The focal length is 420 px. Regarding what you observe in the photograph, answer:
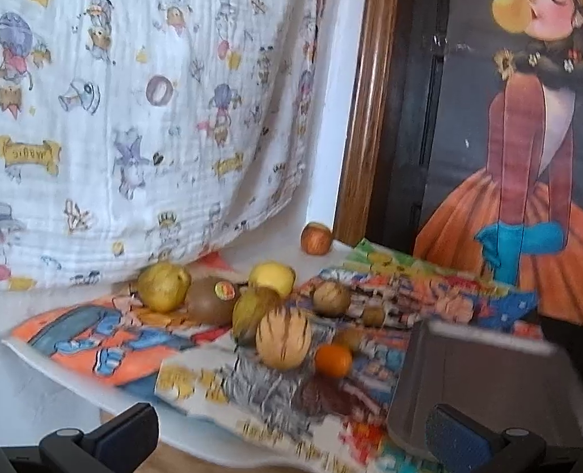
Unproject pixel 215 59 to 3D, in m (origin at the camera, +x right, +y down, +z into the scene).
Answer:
(-0.093, -0.223, 0.487)

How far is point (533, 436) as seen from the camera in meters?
0.081

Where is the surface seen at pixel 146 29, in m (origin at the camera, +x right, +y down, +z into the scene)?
(-0.146, -0.219, 0.377)

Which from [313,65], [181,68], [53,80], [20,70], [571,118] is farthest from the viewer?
[571,118]

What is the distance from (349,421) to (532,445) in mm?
213

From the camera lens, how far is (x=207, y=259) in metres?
0.617

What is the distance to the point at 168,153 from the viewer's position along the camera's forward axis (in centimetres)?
44.8

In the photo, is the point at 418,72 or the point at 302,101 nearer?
the point at 302,101

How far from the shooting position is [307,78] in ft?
2.473

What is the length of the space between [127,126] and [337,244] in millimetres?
622

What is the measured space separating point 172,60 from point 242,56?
0.145m

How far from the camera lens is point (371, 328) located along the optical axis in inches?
19.04

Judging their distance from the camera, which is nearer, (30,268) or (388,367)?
(30,268)

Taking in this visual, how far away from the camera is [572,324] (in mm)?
951

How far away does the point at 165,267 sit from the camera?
43.0 centimetres

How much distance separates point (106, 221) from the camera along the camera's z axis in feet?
1.239

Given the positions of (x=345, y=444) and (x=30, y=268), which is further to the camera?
(x=30, y=268)

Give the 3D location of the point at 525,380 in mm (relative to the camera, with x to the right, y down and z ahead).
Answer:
(253, 145, 381)

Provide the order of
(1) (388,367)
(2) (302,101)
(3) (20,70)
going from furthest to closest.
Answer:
(2) (302,101)
(1) (388,367)
(3) (20,70)

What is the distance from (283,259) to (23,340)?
0.514 meters

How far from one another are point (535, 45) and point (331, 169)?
67.8cm

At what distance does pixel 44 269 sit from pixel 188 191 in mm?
206

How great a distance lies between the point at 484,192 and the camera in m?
1.016
